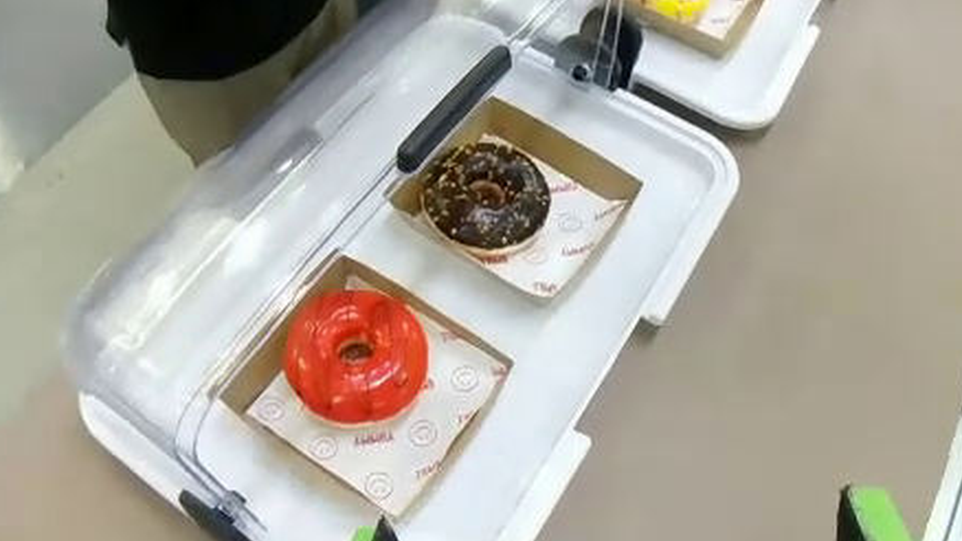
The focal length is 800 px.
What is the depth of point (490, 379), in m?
0.52
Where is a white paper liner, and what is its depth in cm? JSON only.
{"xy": [387, 460], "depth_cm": 48.7}
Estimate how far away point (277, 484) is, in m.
0.47
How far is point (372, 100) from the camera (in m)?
0.42
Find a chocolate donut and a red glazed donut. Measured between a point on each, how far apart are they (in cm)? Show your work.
Chocolate donut: pixel (486, 196), depth ≈ 56.8 cm
Red glazed donut: pixel (359, 346), depth ≈ 50.1 cm
Gap in the image plane ≈ 12.9 cm
Depth gap = 56.8 - 50.1 = 6.7 cm
Straight-line distance = √(gap in the image plane² + depth gap²) = √(12.9² + 6.7²) = 14.5 cm
